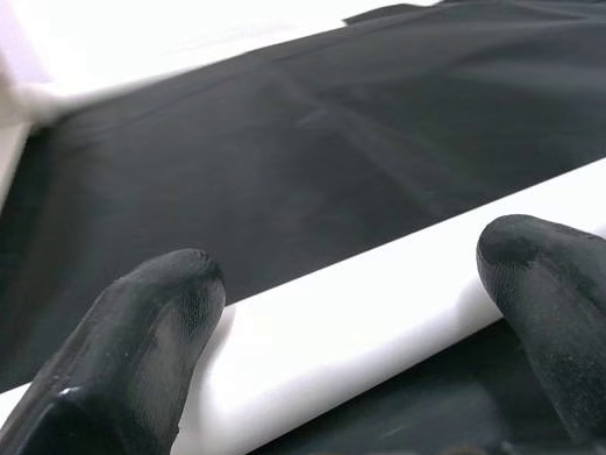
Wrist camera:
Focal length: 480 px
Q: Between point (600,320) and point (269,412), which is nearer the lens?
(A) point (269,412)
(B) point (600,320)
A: B
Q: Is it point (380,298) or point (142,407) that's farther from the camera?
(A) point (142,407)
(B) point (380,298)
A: B
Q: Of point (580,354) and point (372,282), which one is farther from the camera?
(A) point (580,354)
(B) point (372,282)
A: B
